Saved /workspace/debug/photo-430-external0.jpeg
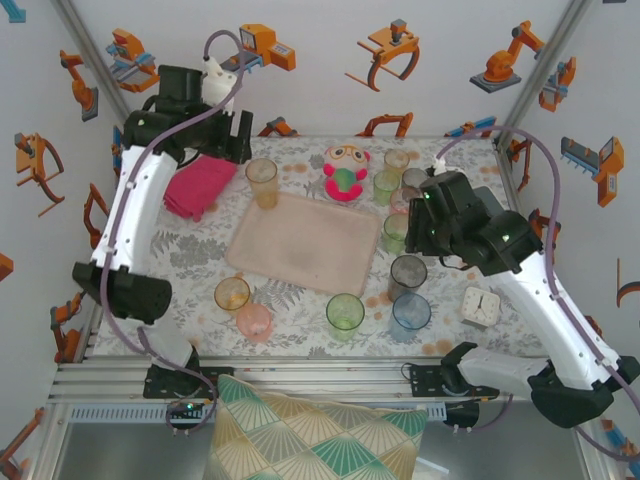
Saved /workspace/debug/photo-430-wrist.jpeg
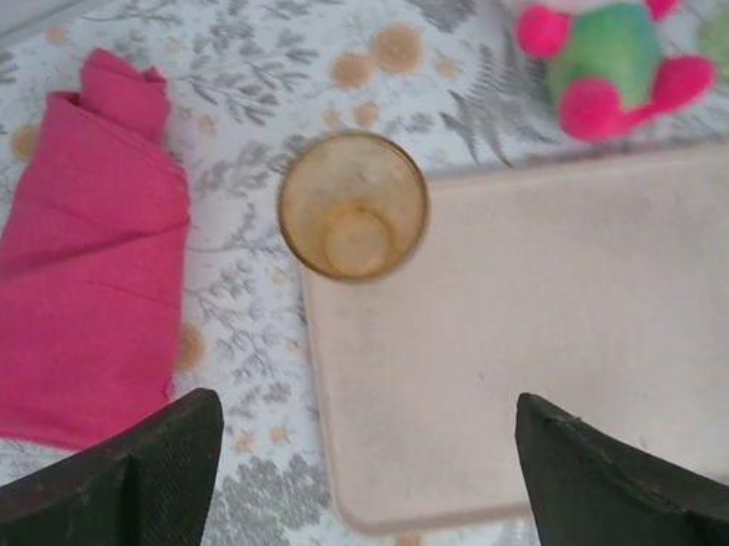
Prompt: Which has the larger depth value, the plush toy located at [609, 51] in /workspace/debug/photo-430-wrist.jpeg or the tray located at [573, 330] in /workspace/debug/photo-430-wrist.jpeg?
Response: The tray

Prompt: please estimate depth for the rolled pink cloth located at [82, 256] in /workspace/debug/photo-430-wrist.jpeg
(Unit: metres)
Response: About 0.378m

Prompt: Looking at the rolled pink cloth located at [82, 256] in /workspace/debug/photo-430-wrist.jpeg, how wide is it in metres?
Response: About 0.124m

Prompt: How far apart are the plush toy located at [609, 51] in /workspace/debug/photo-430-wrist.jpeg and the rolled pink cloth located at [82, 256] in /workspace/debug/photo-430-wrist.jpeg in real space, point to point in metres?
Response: About 0.383m

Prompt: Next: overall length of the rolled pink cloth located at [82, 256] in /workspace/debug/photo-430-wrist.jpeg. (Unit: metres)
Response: About 0.276m

